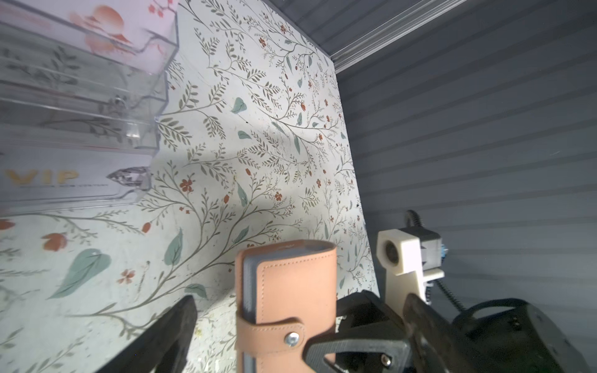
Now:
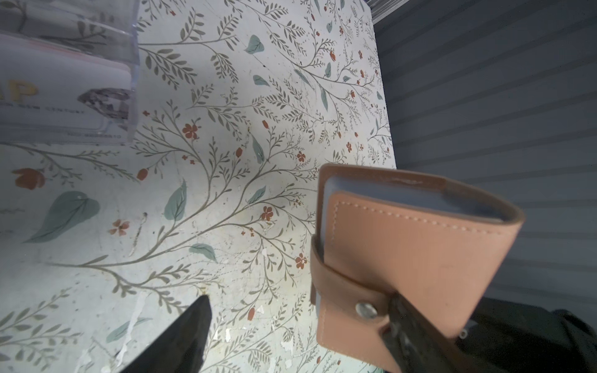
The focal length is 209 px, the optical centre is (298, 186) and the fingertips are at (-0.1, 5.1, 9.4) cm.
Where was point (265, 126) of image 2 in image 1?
[248, 173]
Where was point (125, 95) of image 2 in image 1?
[144, 170]
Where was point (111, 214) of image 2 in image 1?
[120, 266]
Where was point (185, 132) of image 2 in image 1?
[182, 187]
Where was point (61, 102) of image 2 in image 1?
[92, 180]
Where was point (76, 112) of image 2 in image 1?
[102, 185]
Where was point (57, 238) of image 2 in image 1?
[75, 292]
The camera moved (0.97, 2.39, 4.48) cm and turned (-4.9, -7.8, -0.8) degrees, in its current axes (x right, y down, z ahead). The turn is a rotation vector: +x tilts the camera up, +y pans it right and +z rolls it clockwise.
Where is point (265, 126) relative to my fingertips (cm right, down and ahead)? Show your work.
In image 1: (248, 173)
Lens distortion: small, but non-square pixels can throw off triangulation
Depth ≈ 24.4 cm
Right of the camera ≈ -3.9 cm
Down from the camera ≈ -6.6 cm
Offset = (right, down, depth) - fingertips = (-3.9, -6.6, 24.4) - (-0.1, 5.1, 9.4) = (-3.8, -11.7, 15.0) cm
Would closing now pinch that exact spot? no
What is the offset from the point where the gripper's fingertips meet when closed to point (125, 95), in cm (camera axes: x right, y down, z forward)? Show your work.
In image 1: (144, 170)
Lens distortion: small
Without the rotation = (144, 170) rotated by (4.9, 7.8, 0.8) degrees = (183, 152)
Disparity in x = 183 - 125 = 58 px
Pixels from centre = 183 - 298 = -115 px
Depth = (focal length · move right - pixels from centre · move ahead) / disparity = (209 · 0.97 - (-115) · 4.48) / 58 = (202.73 - (-515.2)) / 58 = 717.93 / 58 = 12.4 cm
Right of the camera ≈ -10.3 cm
Down from the camera ≈ -5.1 cm
Offset = (right, down, depth) - fingertips = (-10.3, -5.1, 12.4) - (-0.1, 5.1, 9.4) = (-10.2, -10.2, 3.0) cm
Would closing now pinch that exact spot? no
